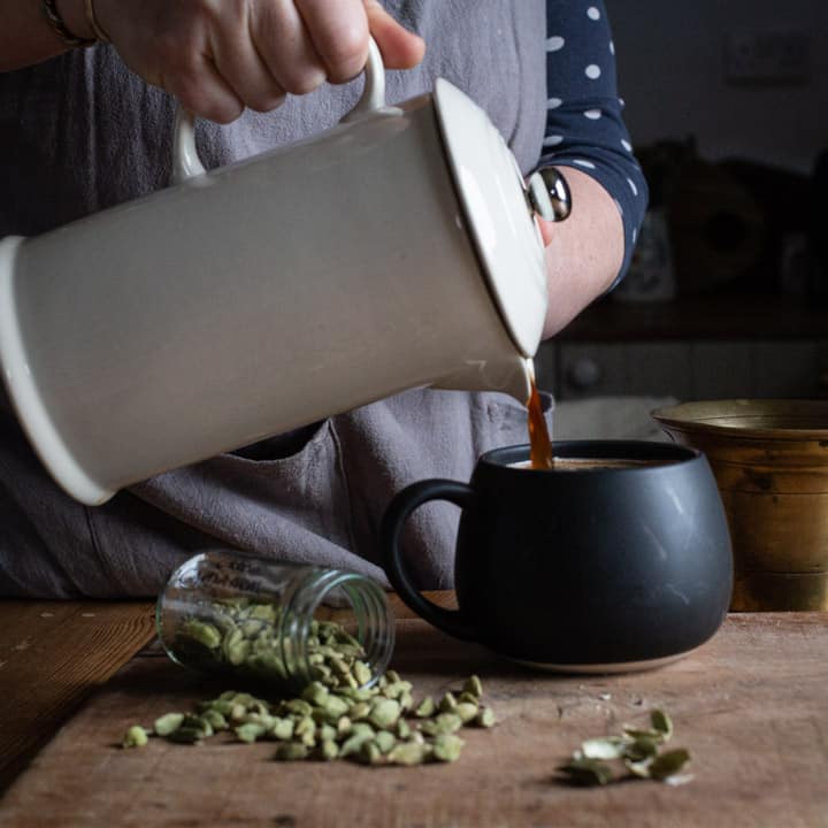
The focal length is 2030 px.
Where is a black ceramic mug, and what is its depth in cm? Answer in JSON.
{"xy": [579, 554], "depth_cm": 74.7}
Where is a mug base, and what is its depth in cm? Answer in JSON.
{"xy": [603, 666], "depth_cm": 76.3}
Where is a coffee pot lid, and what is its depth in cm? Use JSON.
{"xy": [496, 214], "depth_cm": 69.6}
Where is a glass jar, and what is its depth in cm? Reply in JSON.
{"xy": [275, 621], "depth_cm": 76.0}
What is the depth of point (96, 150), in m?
0.896
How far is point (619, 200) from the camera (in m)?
0.985
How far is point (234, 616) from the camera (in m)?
0.777
